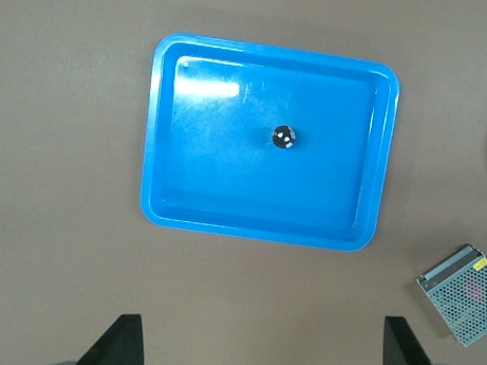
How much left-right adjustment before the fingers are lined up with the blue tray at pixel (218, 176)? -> Left by 9.3 centimeters.
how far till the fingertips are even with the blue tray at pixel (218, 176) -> ~43.6 centimeters.
